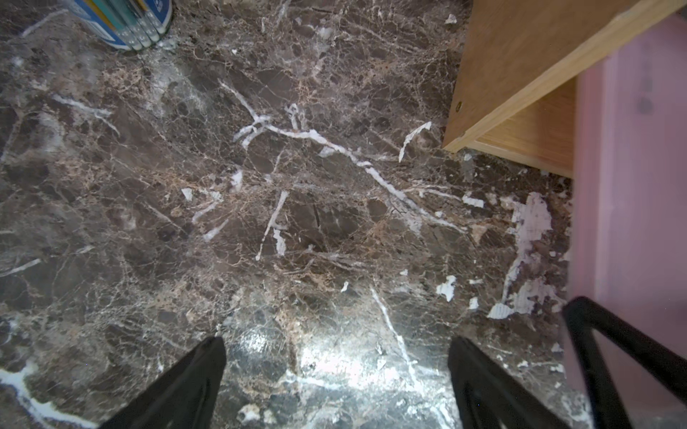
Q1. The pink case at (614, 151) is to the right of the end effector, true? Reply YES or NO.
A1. YES.

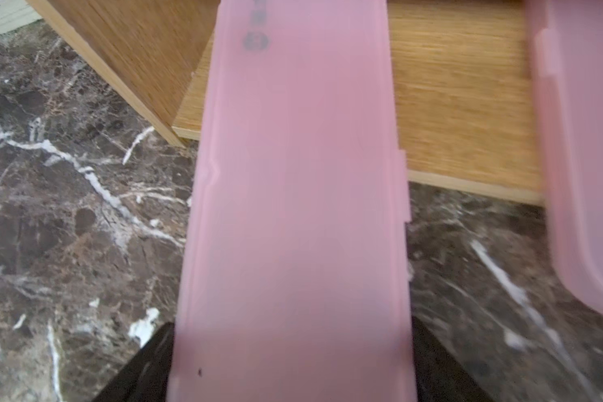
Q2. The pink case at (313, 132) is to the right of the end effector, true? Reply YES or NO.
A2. YES.

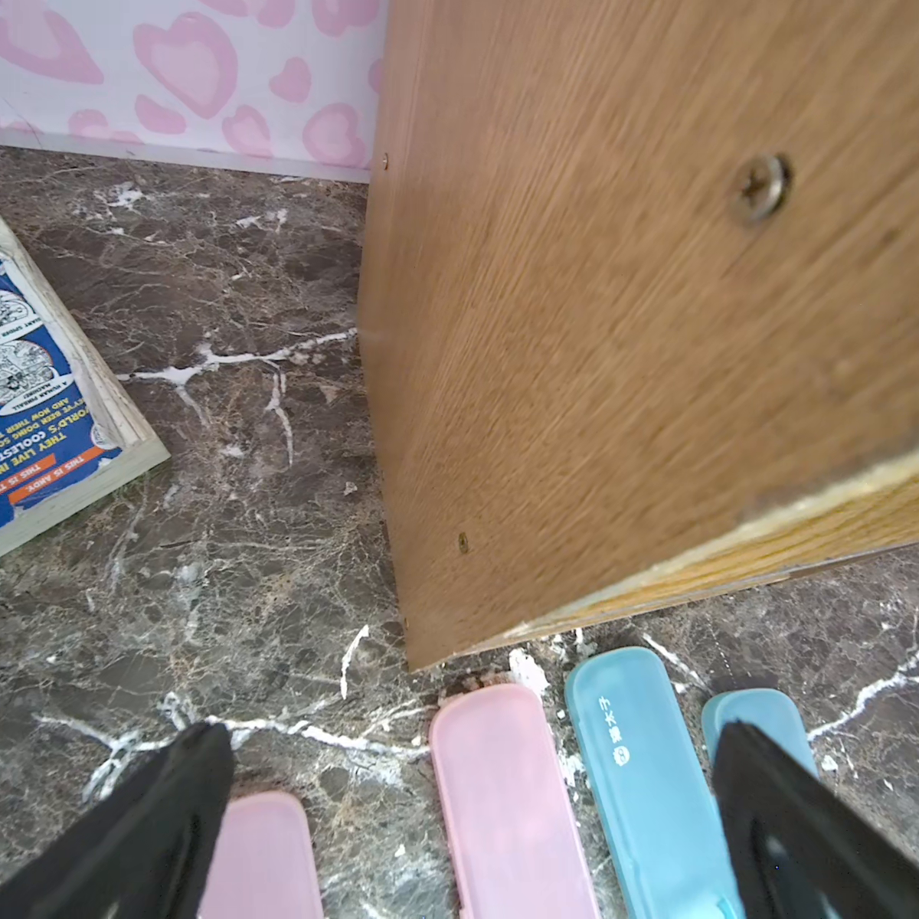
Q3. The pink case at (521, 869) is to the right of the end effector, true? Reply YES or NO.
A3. YES.

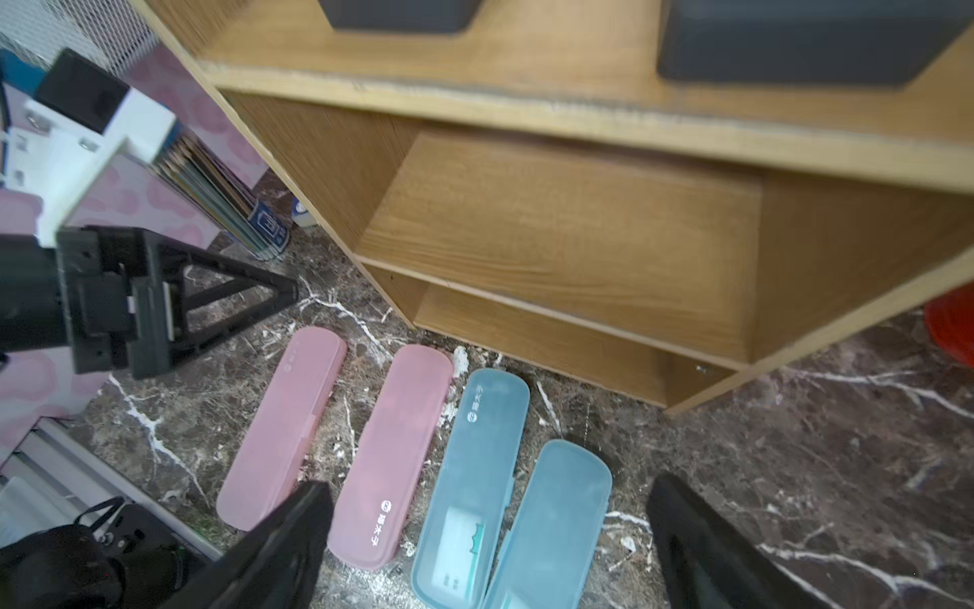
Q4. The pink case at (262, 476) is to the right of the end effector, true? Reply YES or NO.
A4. NO.

